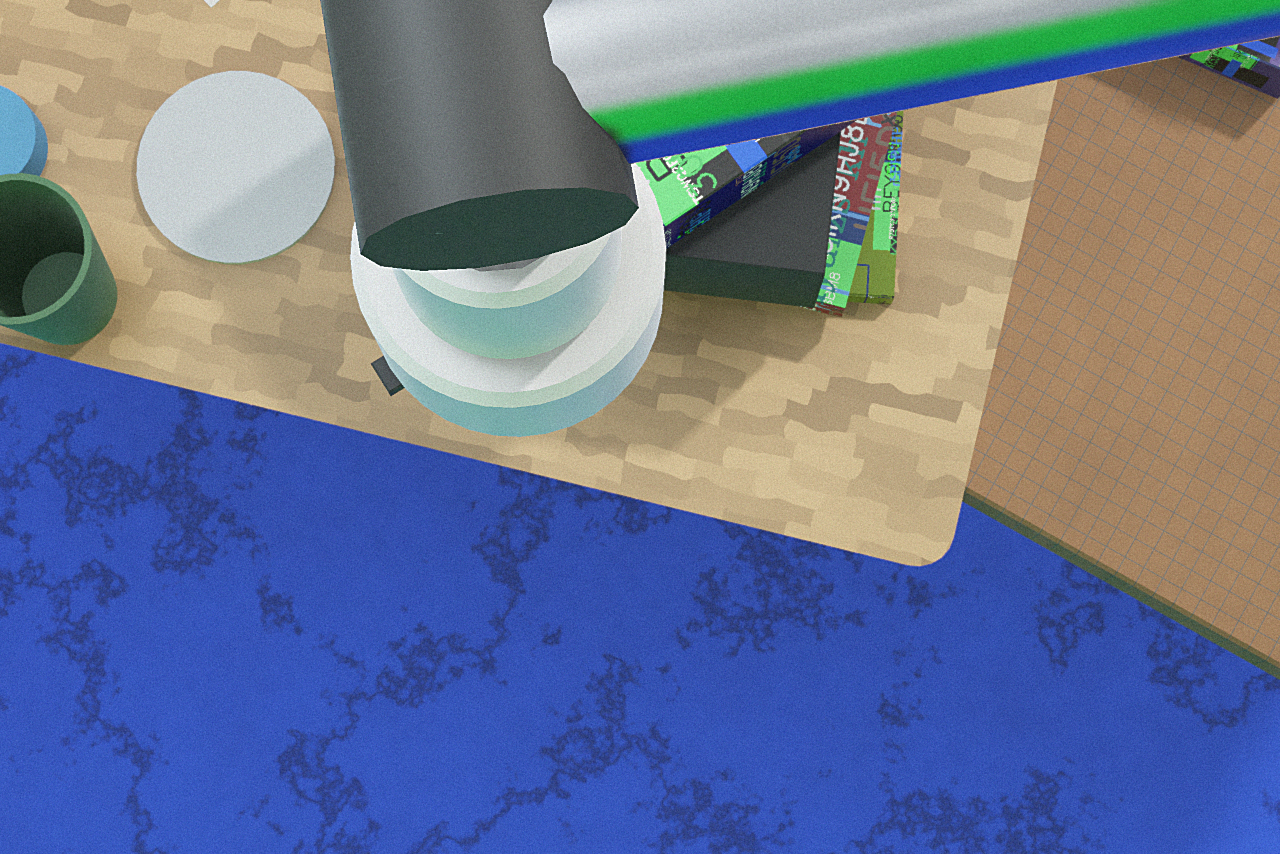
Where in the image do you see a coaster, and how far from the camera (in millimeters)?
[236,167], 1092 millimeters

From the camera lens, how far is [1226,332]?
108.3 cm

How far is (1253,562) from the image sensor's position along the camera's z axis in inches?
41.94

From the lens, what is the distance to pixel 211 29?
43.59 inches

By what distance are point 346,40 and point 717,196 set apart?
1.674 ft

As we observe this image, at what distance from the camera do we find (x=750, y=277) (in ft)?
3.311

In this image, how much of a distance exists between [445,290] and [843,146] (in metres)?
0.553

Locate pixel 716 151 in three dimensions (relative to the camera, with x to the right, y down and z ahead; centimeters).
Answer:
(3.1, -11.1, 95.3)

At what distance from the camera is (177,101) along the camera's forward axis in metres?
1.097

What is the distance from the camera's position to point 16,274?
1073 mm

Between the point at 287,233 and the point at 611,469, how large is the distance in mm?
185

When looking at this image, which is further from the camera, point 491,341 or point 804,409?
point 804,409

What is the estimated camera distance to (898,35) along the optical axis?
0.446m

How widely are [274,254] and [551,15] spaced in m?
0.654

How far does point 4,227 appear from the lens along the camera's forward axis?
40.88 inches

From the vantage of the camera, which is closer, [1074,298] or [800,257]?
[800,257]

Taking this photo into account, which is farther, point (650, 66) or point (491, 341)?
point (491, 341)

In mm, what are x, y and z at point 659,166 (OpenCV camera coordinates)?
(8, -105, 952)
